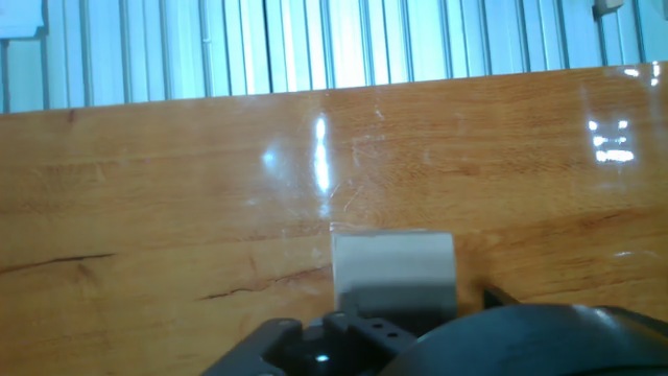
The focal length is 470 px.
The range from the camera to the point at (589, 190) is 21.0 inches.
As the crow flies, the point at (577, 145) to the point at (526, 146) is 2.3 inches.
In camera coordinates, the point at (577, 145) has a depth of 21.2 inches.
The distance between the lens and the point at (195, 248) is 20.6 inches.
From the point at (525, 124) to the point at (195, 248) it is 15.6 inches.
